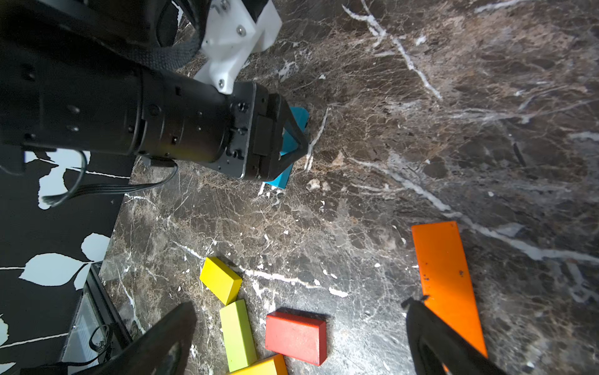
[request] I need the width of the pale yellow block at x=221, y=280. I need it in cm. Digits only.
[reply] 3.6
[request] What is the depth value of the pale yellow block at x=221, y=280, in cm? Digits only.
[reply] 25.9
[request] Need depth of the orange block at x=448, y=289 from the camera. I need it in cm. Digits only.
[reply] 14.2
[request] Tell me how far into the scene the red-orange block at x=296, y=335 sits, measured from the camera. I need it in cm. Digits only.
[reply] 19.4
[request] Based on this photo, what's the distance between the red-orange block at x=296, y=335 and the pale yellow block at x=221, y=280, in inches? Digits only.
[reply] 4.5
